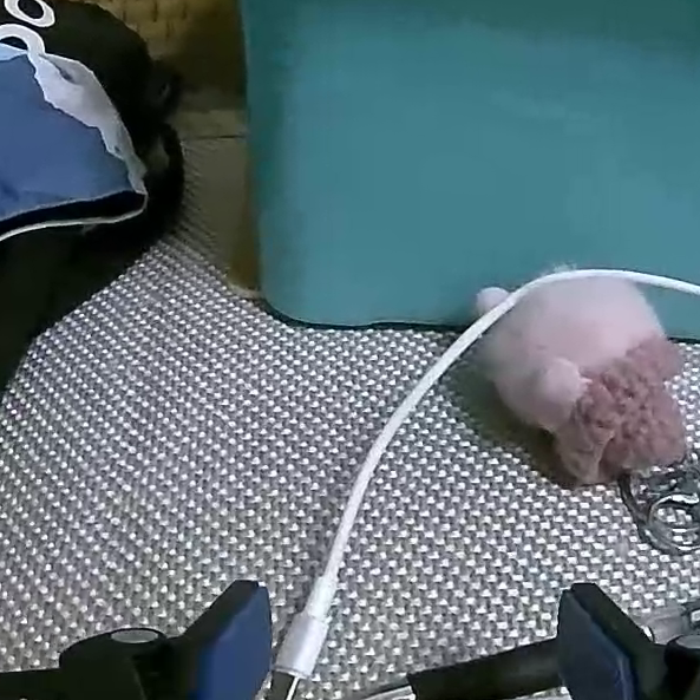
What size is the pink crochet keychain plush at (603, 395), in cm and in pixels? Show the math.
Physical size ≈ 5.8 cm
Edges: (535, 290), (650, 467)
Size in the image = sqrt((650 - 535)^2 + (467 - 290)^2) = 211 px
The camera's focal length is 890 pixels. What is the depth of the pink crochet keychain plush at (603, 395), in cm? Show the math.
Depth = focal length * physical size / size in the image = 890 * 5.8 / 211 = 24.5 cm
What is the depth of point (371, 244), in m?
0.26
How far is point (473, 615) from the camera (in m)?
0.21
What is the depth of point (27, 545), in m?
0.21
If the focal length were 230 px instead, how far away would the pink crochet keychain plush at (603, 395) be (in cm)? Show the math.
Depth = focal length * physical size / size in the image = 230 * 5.8 / 211 = 6.3 cm
